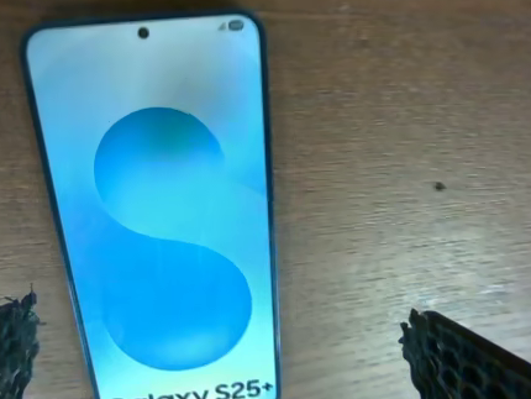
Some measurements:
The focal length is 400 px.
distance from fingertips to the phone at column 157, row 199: 2.2 inches
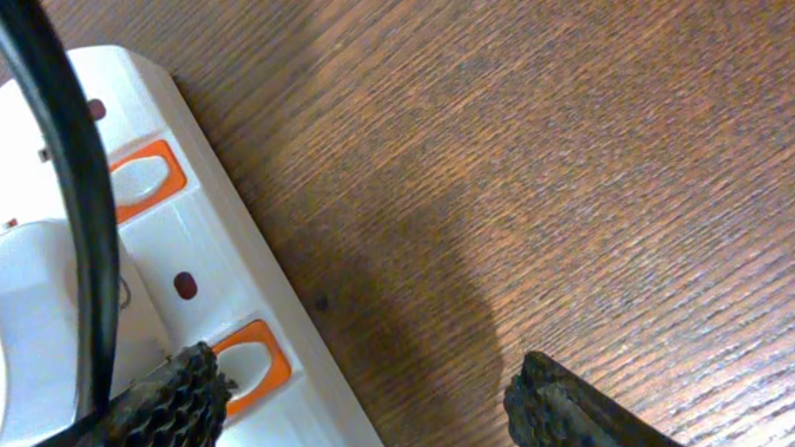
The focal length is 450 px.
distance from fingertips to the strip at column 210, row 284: 1.7 inches
